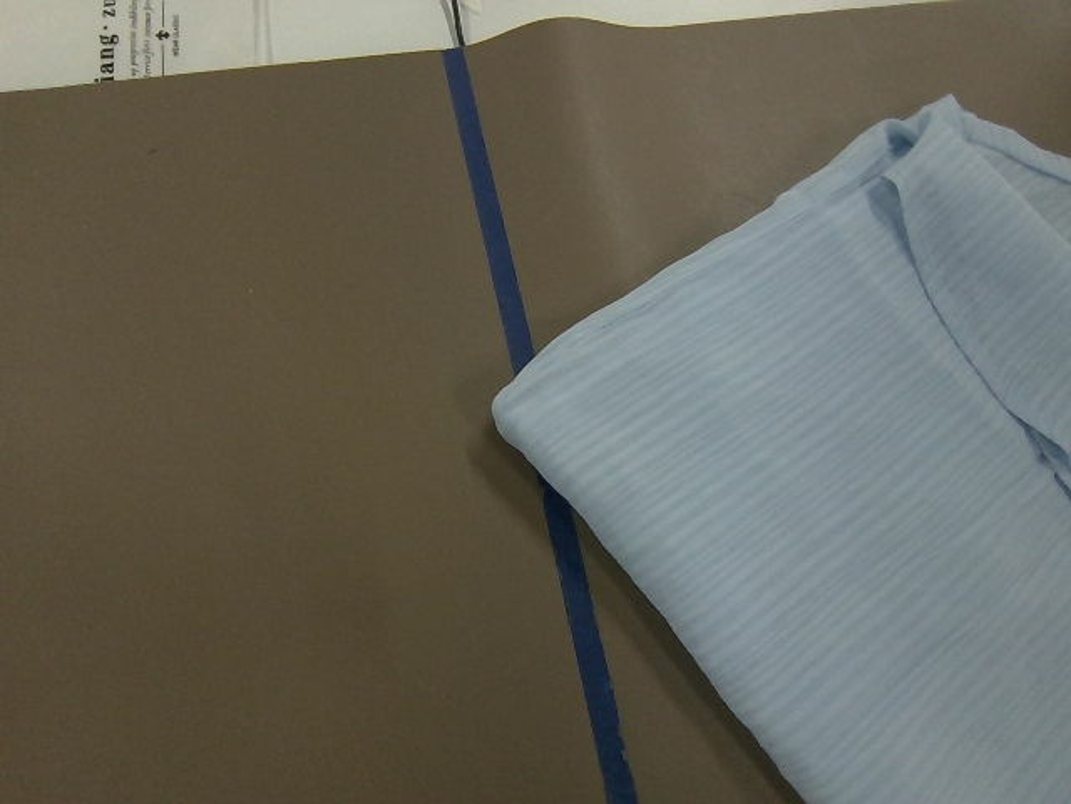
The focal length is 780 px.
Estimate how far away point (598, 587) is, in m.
0.283
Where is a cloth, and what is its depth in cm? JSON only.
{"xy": [809, 431], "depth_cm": 31.1}
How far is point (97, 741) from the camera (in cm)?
25.2
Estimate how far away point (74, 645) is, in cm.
26.1
